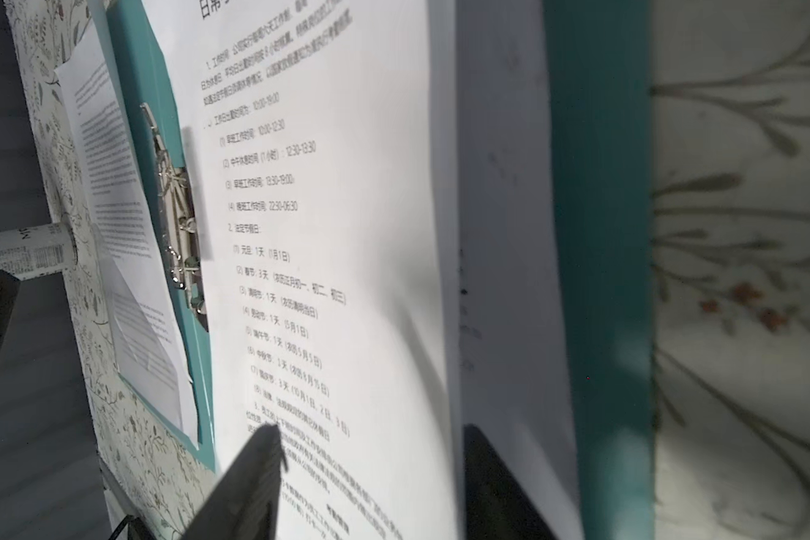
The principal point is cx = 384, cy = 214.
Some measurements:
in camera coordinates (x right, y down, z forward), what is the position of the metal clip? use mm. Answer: (-104, 5, 227)
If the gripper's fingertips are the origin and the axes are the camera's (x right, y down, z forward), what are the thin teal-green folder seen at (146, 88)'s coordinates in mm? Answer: (-137, -123, 164)
